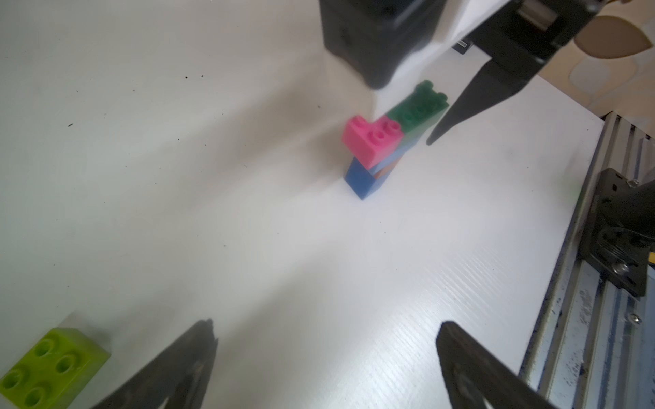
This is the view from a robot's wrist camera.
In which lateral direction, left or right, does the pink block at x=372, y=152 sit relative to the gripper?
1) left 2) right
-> 2
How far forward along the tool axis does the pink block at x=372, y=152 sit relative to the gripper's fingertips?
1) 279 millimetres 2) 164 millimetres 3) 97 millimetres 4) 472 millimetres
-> 3
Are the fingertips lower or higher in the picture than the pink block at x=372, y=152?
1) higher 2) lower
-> 2
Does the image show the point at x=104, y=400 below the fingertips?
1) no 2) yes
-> 2
